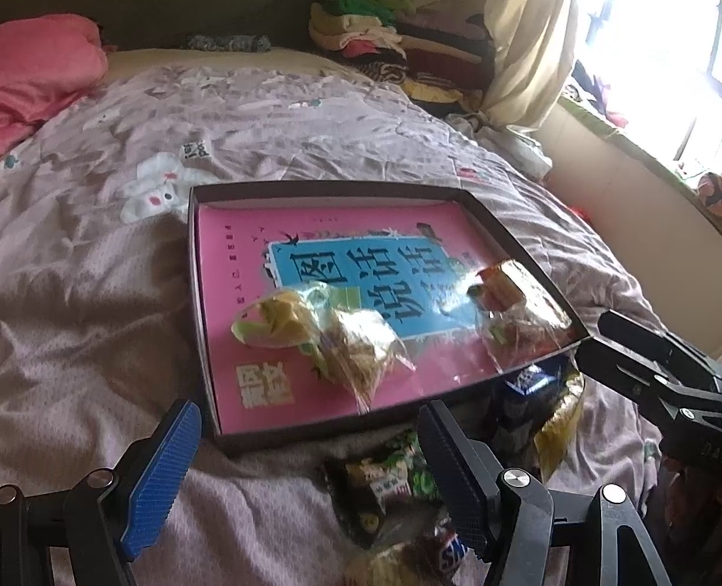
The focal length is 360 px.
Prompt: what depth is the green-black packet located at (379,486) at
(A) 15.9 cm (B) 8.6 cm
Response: A

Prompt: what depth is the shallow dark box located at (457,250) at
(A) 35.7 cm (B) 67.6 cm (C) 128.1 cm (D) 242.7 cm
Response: A

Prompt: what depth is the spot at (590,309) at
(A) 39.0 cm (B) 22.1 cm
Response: A

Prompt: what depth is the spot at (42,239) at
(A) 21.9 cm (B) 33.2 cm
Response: A

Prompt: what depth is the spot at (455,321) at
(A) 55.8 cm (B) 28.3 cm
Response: B

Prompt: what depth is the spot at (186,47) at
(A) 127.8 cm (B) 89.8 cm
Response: A

